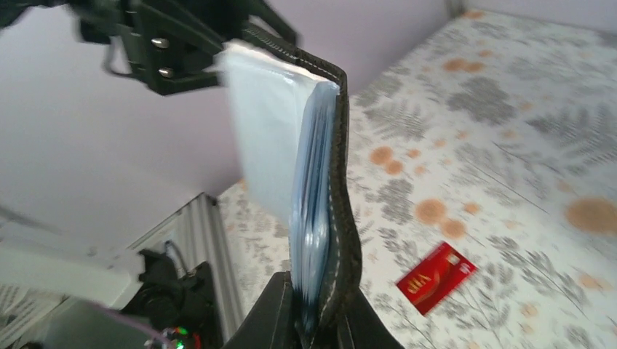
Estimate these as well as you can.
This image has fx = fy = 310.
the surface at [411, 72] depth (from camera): 64.7 cm.
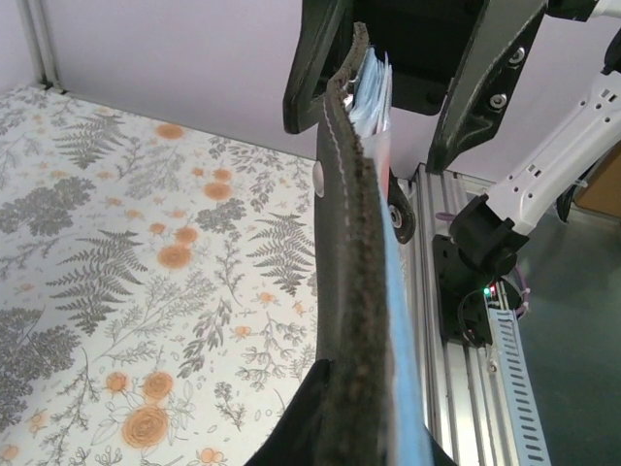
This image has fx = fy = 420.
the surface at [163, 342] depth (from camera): 47.3 cm.
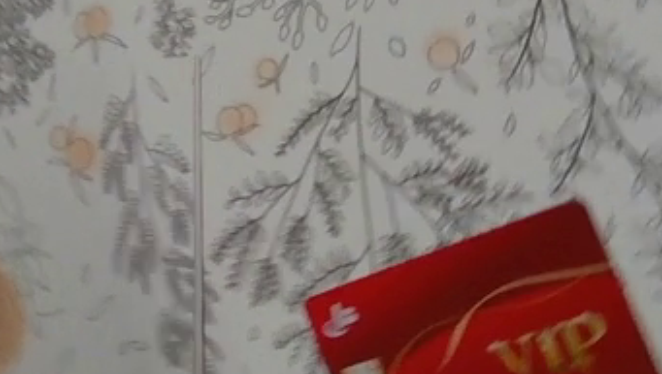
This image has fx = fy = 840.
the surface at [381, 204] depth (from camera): 25.4 cm.
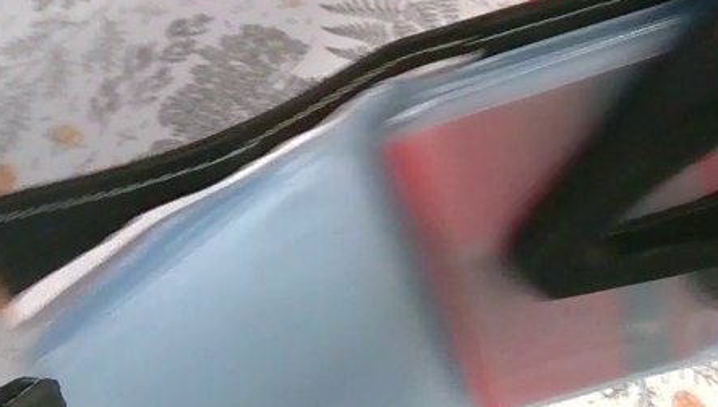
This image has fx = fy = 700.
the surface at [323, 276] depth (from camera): 12.9 cm.
